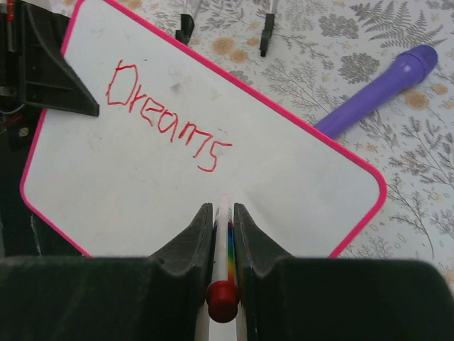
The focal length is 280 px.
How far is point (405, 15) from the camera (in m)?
0.451
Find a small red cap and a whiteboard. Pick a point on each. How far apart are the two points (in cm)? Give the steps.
Small red cap: pixel (223, 298), depth: about 8.0 cm
Whiteboard: pixel (181, 136), depth: about 26.9 cm
Offset in the image plane: about 8.3 cm
Depth offset = 26.9 - 8.0 = 18.9 cm
Distance = sqrt(offset in the image plane^2 + depth offset^2) = sqrt(8.3^2 + 18.9^2) = 20.6 cm
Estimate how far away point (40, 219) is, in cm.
43.3
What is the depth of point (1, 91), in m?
0.282
